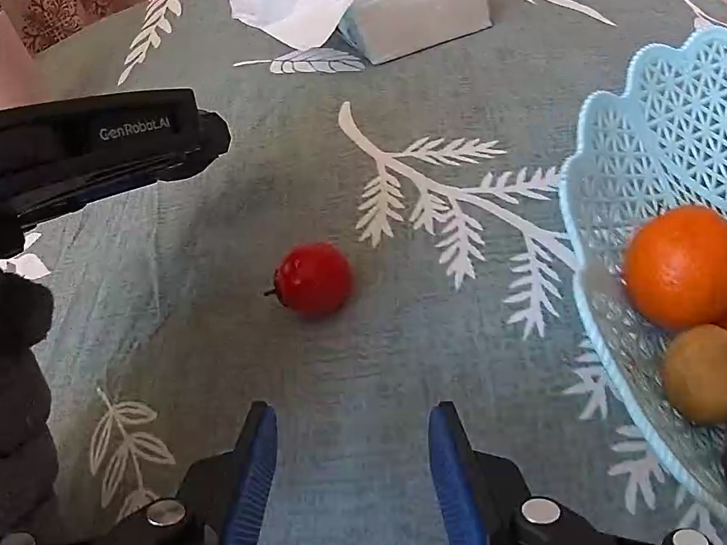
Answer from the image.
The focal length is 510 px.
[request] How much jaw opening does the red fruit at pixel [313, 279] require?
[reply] approximately 2.8 centimeters
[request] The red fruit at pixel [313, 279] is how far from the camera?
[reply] approximately 17.7 centimeters
